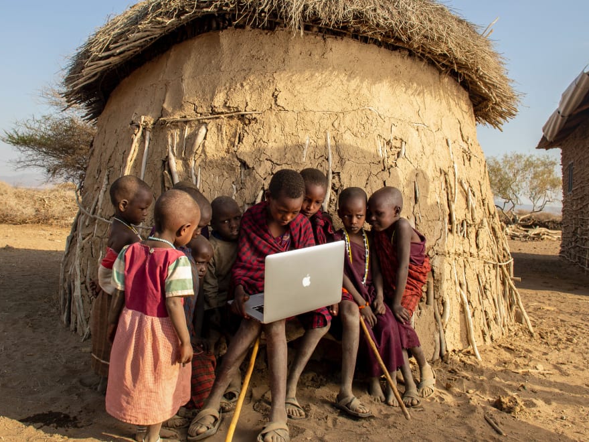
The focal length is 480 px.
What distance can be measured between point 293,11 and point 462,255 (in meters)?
2.46

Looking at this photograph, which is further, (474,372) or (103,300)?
(474,372)

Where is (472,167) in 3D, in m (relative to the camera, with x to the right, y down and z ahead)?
(1.72, -0.52, 4.76)

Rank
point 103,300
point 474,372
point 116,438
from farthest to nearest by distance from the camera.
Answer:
point 474,372, point 103,300, point 116,438

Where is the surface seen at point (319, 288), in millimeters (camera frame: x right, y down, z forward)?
(130, 359, 2553)

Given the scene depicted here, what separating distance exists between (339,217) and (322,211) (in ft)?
0.47

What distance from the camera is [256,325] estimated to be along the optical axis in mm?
2692

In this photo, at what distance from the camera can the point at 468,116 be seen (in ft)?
16.2

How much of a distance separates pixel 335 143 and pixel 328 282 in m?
1.57

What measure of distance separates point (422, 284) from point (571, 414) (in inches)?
46.7

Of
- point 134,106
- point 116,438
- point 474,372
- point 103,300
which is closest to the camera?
point 116,438

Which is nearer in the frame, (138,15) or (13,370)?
(13,370)

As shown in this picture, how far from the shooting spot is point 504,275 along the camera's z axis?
15.7ft

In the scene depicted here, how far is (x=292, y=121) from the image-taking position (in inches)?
152

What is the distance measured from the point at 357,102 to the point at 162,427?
9.22 feet

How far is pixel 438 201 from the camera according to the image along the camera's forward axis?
418 cm

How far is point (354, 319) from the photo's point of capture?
118 inches

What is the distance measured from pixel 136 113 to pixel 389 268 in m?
2.62

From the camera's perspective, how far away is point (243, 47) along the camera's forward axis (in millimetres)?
3975

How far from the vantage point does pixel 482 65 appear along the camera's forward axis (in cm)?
449

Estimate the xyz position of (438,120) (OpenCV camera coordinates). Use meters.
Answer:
(1.30, -0.92, 4.47)

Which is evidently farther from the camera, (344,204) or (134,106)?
(134,106)

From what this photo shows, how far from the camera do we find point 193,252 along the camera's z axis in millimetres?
2919
